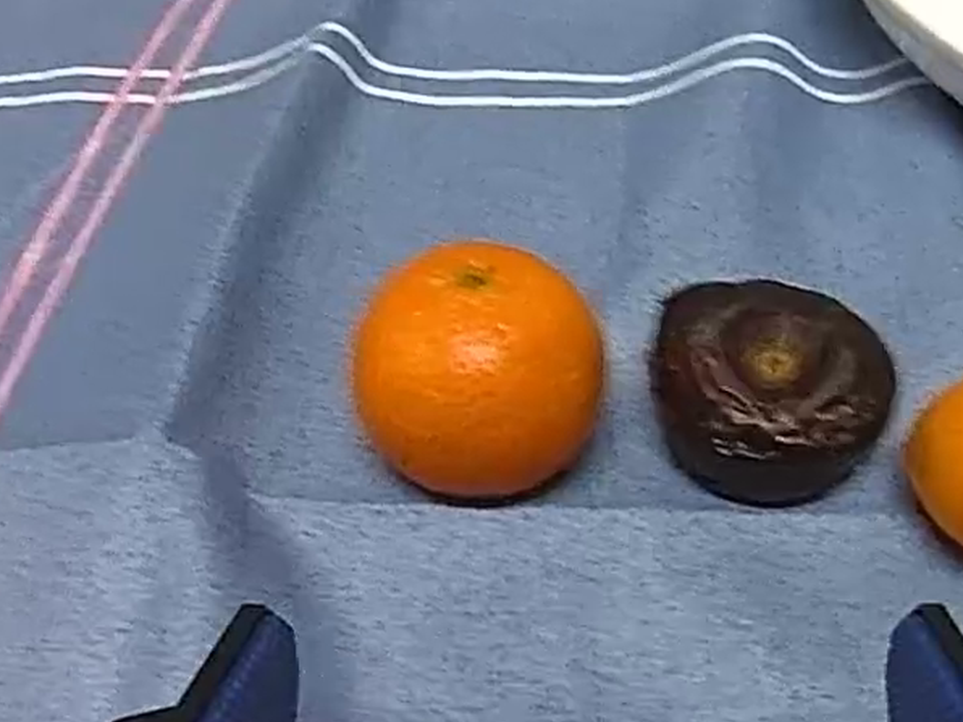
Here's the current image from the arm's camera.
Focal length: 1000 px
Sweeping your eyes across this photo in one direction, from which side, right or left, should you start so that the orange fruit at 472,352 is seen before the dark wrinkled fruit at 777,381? left
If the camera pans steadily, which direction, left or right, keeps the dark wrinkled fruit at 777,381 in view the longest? right
